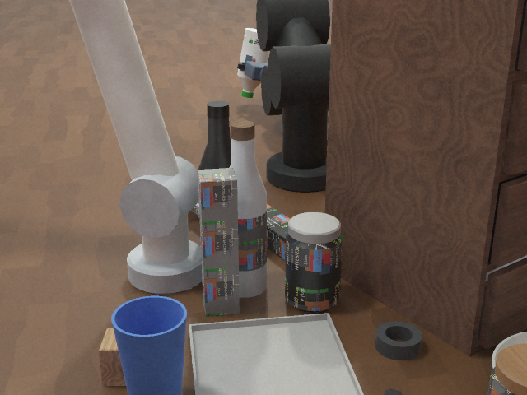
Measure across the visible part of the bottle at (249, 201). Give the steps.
Physical size ≈ 23.5 cm
Endpoints: (244, 120), (256, 295)
Size in the image = sqrt((256 - 244)^2 + (295 - 120)^2) = 175 px
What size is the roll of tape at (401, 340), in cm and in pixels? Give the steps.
Physical size ≈ 5.2 cm
Endpoints: (375, 340), (421, 340)
Size in the image = 421 - 375 = 46 px
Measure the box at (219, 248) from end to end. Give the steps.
Physical size ≈ 18.8 cm
Endpoints: (217, 169), (222, 314)
Size in the image = sqrt((222 - 217)^2 + (314 - 169)^2) = 145 px
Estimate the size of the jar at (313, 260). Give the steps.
Physical size ≈ 12.6 cm
Endpoints: (312, 312), (314, 212)
Size in the image = sqrt((314 - 312)^2 + (312 - 212)^2) = 100 px
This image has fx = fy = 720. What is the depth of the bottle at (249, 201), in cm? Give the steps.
Depth = focal length * physical size / size in the image = 720 * 23.5 / 175 = 96.7 cm
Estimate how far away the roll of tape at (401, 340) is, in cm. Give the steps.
Depth = focal length * physical size / size in the image = 720 * 5.2 / 46 = 81.4 cm
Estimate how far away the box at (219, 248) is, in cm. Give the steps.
Depth = focal length * physical size / size in the image = 720 * 18.8 / 145 = 93.4 cm
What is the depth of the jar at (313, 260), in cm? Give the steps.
Depth = focal length * physical size / size in the image = 720 * 12.6 / 100 = 90.7 cm
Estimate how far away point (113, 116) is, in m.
0.898
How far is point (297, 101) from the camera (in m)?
1.236
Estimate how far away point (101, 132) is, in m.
1.596
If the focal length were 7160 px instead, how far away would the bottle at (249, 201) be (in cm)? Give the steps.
Depth = focal length * physical size / size in the image = 7160 * 23.5 / 175 = 961.5 cm
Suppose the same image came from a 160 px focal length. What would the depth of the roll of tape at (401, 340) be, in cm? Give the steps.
Depth = focal length * physical size / size in the image = 160 * 5.2 / 46 = 18.1 cm
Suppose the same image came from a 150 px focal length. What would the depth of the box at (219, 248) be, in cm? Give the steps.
Depth = focal length * physical size / size in the image = 150 * 18.8 / 145 = 19.4 cm
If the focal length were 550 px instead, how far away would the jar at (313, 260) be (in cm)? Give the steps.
Depth = focal length * physical size / size in the image = 550 * 12.6 / 100 = 69.3 cm
